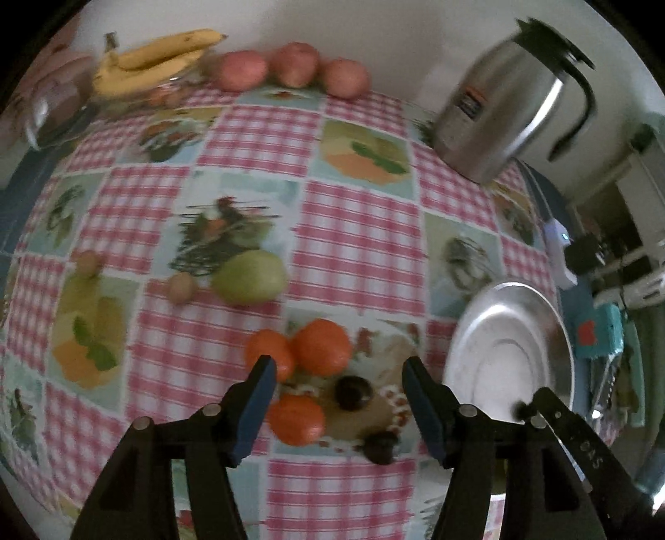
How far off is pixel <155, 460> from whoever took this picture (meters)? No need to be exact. about 0.05 m
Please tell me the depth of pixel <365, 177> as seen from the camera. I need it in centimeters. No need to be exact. about 25 cm
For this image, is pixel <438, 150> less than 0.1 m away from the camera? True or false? false
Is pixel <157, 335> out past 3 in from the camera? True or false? true
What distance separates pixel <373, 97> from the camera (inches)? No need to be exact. about 12 in
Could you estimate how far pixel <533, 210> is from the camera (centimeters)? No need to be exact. about 32 cm
